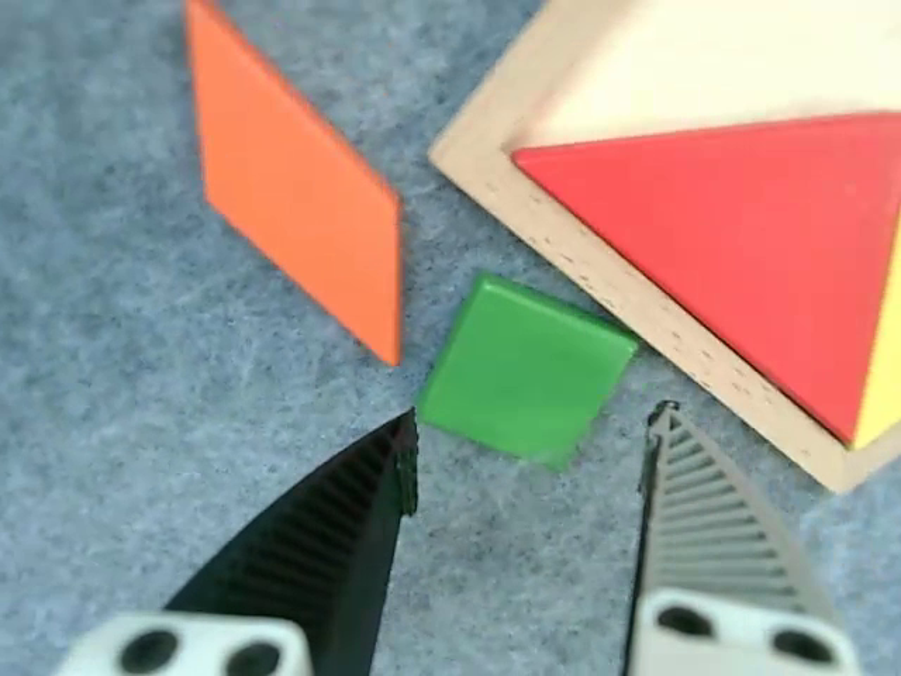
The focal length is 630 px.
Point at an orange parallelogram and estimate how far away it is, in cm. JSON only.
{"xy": [289, 175], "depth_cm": 11.5}
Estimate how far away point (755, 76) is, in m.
0.115
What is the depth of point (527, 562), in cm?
16.6
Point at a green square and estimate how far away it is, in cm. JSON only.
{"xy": [524, 369], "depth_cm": 13.3}
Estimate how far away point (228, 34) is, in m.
0.106
